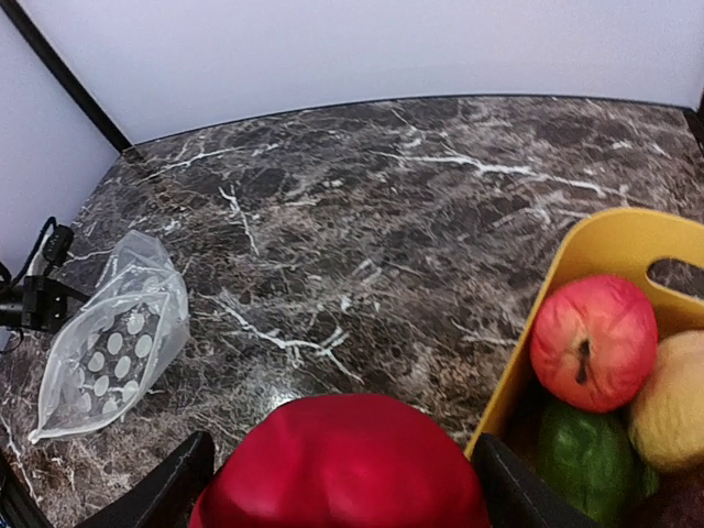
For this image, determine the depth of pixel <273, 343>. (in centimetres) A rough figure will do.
around 35 centimetres

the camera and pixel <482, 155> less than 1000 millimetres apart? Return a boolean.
true

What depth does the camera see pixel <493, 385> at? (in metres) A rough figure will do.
around 0.26 metres

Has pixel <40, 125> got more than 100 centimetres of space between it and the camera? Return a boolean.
false

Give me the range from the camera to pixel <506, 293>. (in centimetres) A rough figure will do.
around 30 centimetres

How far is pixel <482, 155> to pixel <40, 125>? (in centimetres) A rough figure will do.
around 90 centimetres

